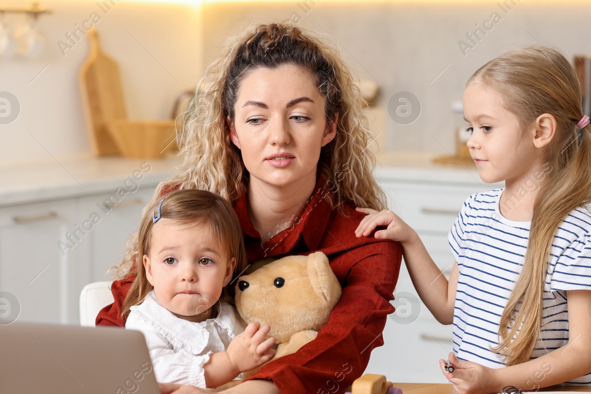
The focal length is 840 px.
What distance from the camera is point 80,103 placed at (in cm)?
367

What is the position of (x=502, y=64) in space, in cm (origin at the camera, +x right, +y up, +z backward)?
(36, 23, -144)

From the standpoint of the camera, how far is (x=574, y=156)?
1424 millimetres

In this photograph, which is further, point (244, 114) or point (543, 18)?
point (543, 18)

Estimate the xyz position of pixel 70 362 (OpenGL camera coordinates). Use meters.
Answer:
(-0.25, -0.18, -0.92)

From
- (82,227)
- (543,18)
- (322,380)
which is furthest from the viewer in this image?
(543,18)

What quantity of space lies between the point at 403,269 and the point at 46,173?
1473mm

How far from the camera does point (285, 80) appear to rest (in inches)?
57.2

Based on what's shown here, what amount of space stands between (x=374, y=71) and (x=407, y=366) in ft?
4.45

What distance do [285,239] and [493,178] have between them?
0.38 metres

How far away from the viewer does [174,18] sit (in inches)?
161

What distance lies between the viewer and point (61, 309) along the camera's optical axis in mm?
2930

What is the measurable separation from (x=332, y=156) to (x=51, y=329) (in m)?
0.79

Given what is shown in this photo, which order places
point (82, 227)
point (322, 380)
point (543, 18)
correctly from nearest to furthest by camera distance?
point (322, 380), point (82, 227), point (543, 18)

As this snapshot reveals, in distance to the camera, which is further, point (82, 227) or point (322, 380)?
point (82, 227)

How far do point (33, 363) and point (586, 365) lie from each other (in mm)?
818

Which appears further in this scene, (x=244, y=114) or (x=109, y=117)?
(x=109, y=117)

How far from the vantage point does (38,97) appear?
11.4 ft

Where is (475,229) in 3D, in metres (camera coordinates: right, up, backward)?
(0.34, -0.06, -1.58)

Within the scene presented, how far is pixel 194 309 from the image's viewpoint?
4.35ft

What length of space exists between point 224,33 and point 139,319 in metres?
2.95

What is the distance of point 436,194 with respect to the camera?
10.2 ft

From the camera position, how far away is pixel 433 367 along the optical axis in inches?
128
